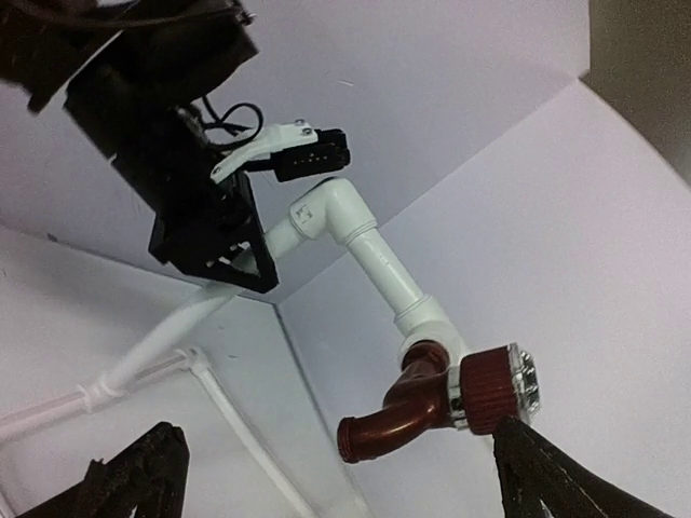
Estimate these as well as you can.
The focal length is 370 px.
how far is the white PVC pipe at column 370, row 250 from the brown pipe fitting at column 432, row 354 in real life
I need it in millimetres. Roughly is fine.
81
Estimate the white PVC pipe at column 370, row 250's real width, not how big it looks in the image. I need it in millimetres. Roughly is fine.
23
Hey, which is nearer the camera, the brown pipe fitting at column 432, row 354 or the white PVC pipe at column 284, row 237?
brown pipe fitting
